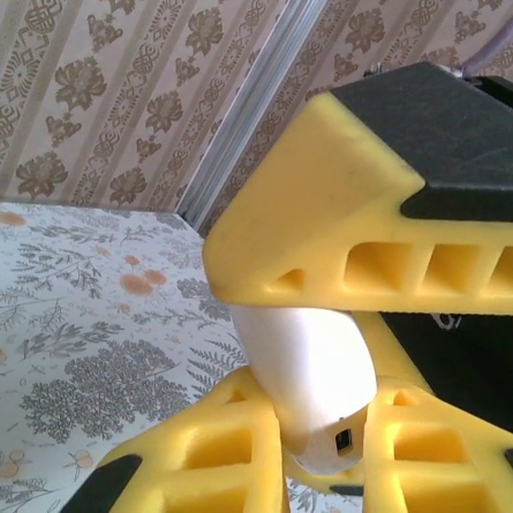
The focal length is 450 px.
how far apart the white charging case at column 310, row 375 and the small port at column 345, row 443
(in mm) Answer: Approximately 14 mm.
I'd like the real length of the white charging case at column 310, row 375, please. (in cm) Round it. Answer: Best guess, 3 cm.
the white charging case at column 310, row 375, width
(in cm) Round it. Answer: Best guess: 2 cm.
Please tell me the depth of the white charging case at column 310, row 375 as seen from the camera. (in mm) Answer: Maybe 73 mm.
